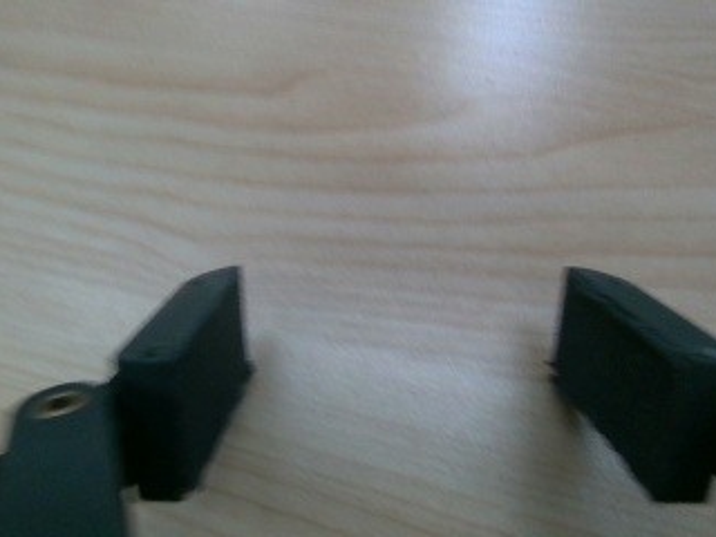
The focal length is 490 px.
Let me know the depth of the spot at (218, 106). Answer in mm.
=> 147 mm, roughly.
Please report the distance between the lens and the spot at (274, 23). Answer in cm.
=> Estimated at 16.5 cm.
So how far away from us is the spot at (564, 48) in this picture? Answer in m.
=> Its depth is about 0.157 m.
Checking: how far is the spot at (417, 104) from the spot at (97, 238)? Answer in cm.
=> That's roughly 9.7 cm.
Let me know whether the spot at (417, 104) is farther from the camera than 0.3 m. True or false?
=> false
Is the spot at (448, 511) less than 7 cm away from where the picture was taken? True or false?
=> false
